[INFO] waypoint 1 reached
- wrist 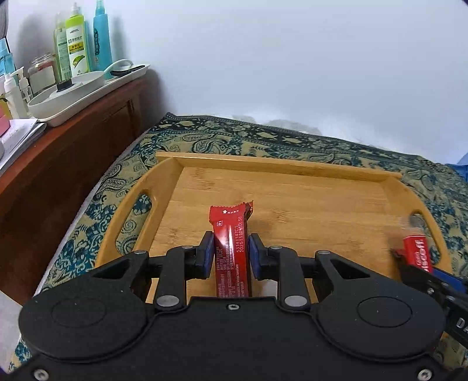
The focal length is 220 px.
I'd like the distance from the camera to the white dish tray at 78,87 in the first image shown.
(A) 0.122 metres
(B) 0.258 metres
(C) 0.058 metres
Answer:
(B) 0.258 metres
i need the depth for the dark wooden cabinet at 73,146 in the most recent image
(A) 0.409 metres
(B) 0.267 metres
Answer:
(B) 0.267 metres
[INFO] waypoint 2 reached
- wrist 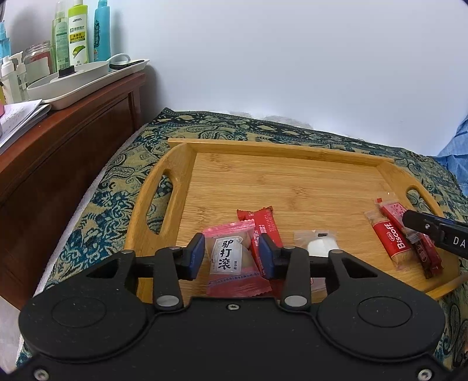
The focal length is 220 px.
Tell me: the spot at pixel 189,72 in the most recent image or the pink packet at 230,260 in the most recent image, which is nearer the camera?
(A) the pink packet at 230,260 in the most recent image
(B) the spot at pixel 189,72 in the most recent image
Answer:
(A) the pink packet at 230,260 in the most recent image
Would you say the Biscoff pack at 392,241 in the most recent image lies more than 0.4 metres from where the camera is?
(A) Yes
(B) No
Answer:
(B) No
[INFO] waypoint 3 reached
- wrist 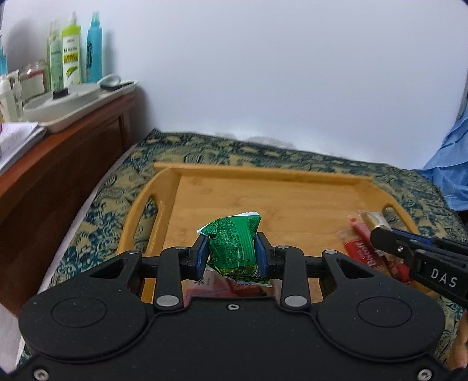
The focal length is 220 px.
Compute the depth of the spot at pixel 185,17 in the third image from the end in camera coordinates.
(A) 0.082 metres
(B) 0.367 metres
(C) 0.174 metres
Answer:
(B) 0.367 metres
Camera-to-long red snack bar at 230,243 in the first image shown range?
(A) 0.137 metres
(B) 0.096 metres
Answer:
(A) 0.137 metres
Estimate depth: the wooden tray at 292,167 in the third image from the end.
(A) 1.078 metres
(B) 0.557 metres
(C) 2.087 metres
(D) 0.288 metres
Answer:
(D) 0.288 metres
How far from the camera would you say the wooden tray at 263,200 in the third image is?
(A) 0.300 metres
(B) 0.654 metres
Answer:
(A) 0.300 metres
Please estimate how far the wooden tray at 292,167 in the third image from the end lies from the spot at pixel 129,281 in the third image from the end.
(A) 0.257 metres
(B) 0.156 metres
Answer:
(A) 0.257 metres
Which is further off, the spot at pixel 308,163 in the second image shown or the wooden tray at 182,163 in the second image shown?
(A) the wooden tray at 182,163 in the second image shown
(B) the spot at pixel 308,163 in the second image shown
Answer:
(B) the spot at pixel 308,163 in the second image shown
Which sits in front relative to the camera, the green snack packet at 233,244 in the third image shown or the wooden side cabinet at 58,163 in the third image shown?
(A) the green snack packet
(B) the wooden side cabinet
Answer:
(A) the green snack packet
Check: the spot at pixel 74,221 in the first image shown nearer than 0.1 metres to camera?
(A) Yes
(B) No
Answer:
(B) No
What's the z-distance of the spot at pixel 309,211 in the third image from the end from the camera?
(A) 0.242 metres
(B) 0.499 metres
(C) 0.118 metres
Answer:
(A) 0.242 metres
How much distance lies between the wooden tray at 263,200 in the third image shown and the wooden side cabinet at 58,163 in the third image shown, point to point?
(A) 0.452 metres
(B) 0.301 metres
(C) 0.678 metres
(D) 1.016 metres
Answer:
(B) 0.301 metres
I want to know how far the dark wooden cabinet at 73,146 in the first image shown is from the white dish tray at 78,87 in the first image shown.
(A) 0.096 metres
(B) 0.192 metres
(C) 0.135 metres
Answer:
(A) 0.096 metres
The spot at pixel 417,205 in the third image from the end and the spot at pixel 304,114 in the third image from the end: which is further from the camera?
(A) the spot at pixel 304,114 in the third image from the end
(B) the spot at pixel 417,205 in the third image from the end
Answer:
(A) the spot at pixel 304,114 in the third image from the end
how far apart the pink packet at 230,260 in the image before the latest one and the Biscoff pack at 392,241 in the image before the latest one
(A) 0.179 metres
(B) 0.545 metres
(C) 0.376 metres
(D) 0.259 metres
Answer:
(A) 0.179 metres
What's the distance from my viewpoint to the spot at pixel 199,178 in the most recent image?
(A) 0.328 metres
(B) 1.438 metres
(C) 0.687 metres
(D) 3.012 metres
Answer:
(A) 0.328 metres
